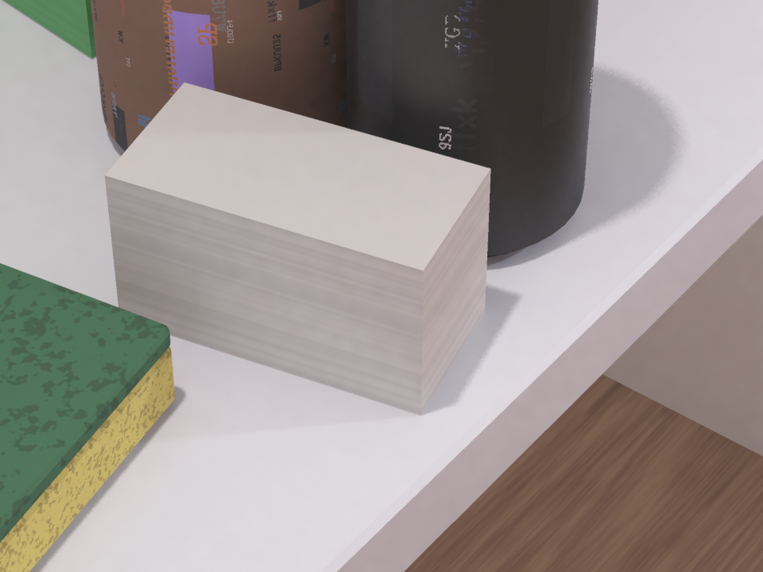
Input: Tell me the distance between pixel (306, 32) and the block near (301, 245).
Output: approximately 8.2 cm
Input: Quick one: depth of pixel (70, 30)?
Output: approximately 72.1 cm
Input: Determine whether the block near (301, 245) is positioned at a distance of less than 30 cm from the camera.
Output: no
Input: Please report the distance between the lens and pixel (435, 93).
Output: approximately 60.5 cm
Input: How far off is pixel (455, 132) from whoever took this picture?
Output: approximately 61.2 cm
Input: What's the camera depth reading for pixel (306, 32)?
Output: approximately 63.7 cm
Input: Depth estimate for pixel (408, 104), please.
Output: approximately 61.1 cm
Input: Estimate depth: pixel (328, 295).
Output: approximately 58.9 cm
